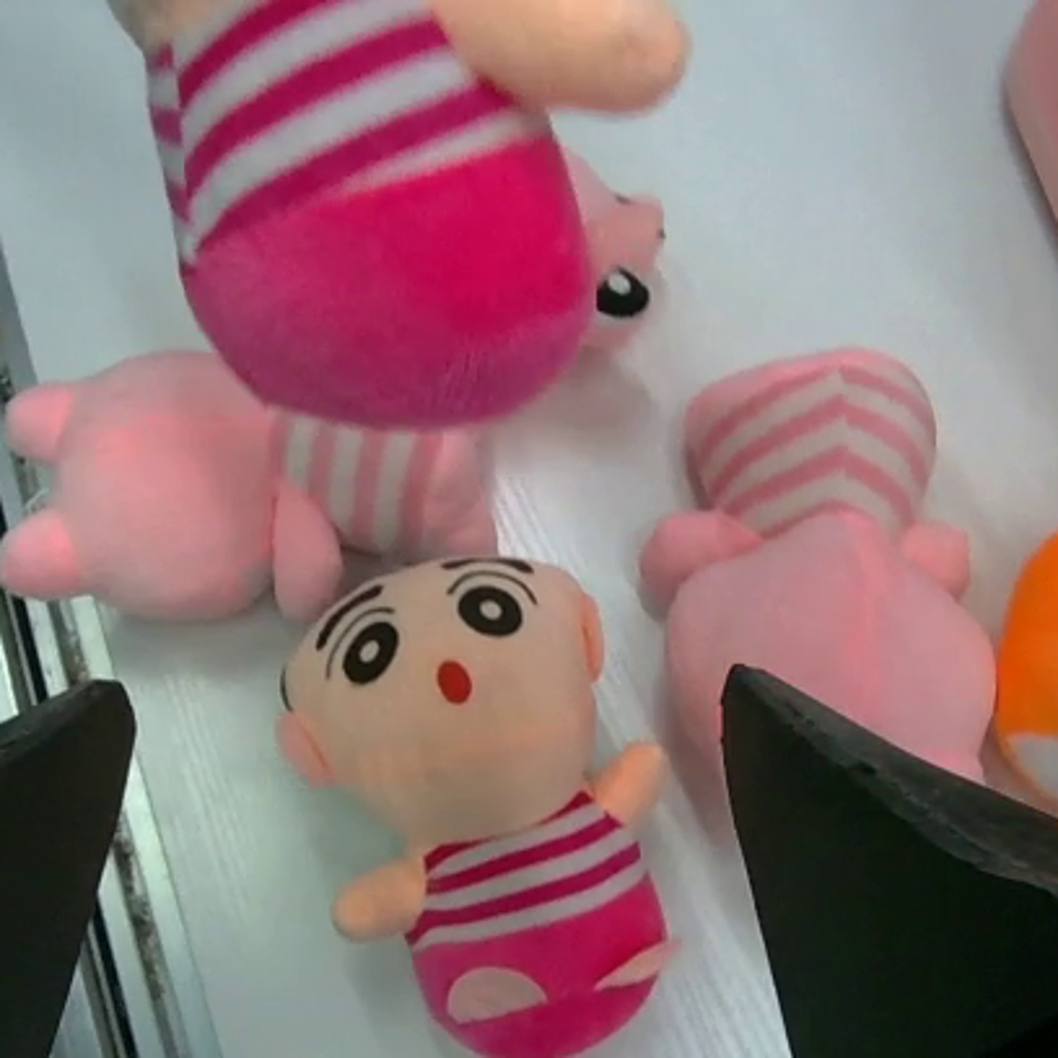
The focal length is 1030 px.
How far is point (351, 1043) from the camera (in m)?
0.372
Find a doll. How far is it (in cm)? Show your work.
Location: (439, 691)
Edges: (415, 566), (566, 1054)
Size in pixels = sqrt((566 - 415)^2 + (1054 - 566)^2) = 511 px
Real size: about 16.3 cm
Distance from the camera = focal length * real size / size in pixels = 1030 * 16.3 / 511 = 32.9 cm
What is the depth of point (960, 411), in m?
0.445
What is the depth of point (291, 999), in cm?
37.9
